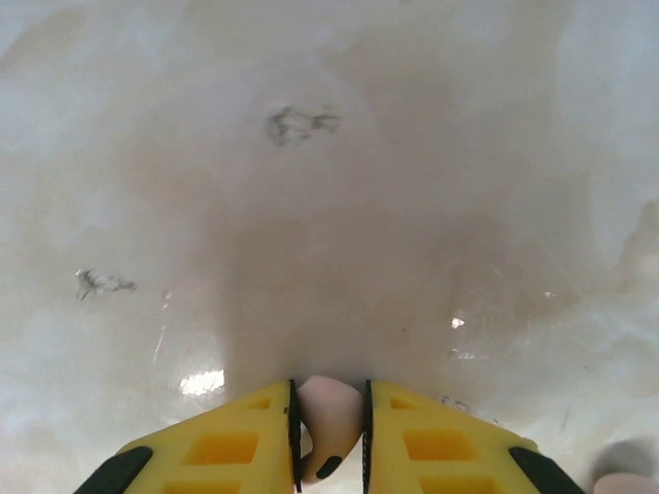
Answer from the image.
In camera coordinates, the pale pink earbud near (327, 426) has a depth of 86 millimetres.
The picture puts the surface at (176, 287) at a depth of 86 millimetres.
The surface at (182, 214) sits 82 millimetres from the camera.
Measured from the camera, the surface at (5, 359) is 92 millimetres away.
